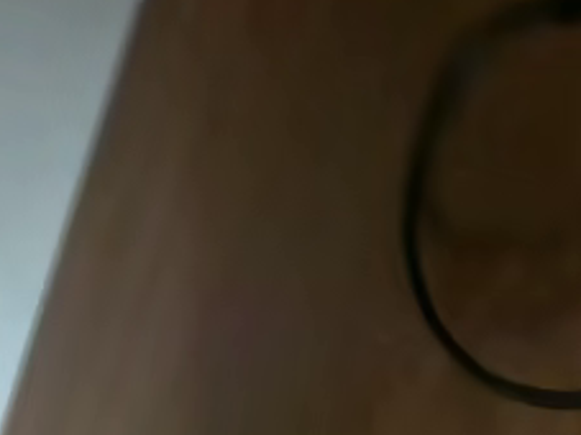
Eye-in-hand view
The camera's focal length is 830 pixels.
<question>From where the camera sits, does the spot at (339, 426) lie nearer than the spot at (55, 165)?</question>
<answer>yes</answer>
<question>From where the camera sits, does the spot at (310, 147) lie nearer than the spot at (467, 172)?</question>
<answer>no</answer>
<question>From where the camera sits, does the spot at (8, 167) lie nearer than the spot at (492, 80)?</question>
<answer>no</answer>
<question>Give an estimate of the distance between the spot at (55, 165) and the spot at (8, 167). (Unit: inches) Just the number.</question>
<answer>1.3</answer>
<question>How far is it from the spot at (467, 172) over to the spot at (492, 80)? (Unit: inches) Just the number.</question>
<answer>1.4</answer>
<question>Please report the distance between the lens and the spot at (195, 203). (Unit: inches) Just the number.</question>
<answer>18.4</answer>
<question>The spot at (310, 147) to the spot at (195, 203), how far? (Unit: inches) Just the number.</question>
<answer>3.7</answer>
